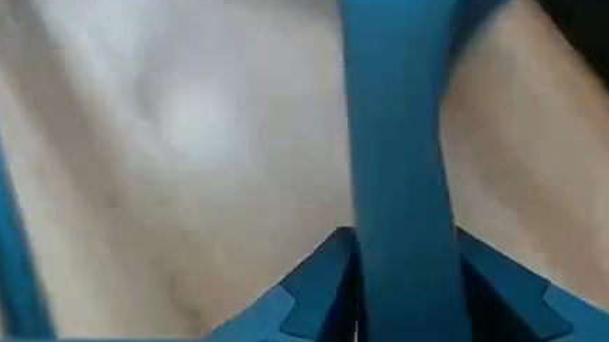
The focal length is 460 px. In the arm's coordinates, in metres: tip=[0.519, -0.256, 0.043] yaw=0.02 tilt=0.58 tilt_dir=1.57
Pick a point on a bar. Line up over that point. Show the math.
Bar: pixel (393, 168)
Going straight down, the gripper lands at: (403, 245)
Gap right in the image: about -0.005 m
Gap up in the image: about 0.012 m
Image right, in the arm's axes = (cos(yaw), sin(yaw)) = (cos(0.02), sin(0.02)) = (1.000, 0.020)
Image up, in the arm's axes = (-sin(yaw), cos(yaw)) = (-0.020, 1.000)
Move = gap right * image right + gap up * image up = -0.005 * (1.000, 0.020) + 0.012 * (-0.020, 1.000) = (-0.005, 0.012) m
New position = tip + move = (0.519, -0.256) + (-0.005, 0.012) = (0.514, -0.244) m
Length of the move = sqrt((-0.005)^2 + 0.012^2) = 0.013 m
Lined up before the move (within 0.02 m)? 0.013 < 0.02, so yes
